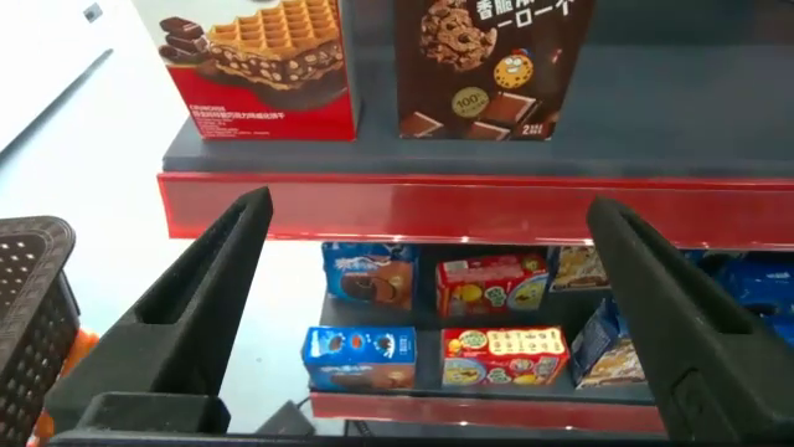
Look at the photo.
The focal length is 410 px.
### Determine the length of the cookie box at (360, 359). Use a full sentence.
End to end, the cookie box at (360, 359) spans about 0.13 m.

